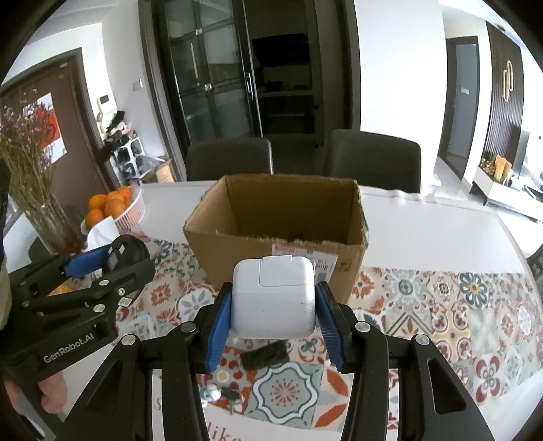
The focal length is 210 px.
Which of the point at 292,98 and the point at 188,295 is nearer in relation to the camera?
the point at 188,295

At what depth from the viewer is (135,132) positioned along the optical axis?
59.34 inches

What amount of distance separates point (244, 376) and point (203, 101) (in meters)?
1.736

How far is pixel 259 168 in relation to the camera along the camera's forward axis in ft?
2.209

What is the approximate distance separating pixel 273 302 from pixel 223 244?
0.564 feet

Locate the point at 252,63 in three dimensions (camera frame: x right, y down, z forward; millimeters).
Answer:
(-152, -1166, 1079)

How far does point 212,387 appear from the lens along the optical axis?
0.715ft

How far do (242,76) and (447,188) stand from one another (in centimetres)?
242.7

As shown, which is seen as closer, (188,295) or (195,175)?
(188,295)

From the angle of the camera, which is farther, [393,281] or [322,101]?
[322,101]

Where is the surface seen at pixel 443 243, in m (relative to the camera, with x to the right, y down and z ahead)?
(0.397, 0.024, 0.374)

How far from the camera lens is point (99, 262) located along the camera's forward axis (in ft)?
0.442

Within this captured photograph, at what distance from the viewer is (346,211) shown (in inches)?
13.57

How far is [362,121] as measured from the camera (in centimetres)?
111.0

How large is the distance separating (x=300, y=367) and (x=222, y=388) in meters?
0.117

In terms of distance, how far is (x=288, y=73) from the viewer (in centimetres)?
216.1

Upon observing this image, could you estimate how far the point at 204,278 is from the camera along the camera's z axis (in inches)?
15.25
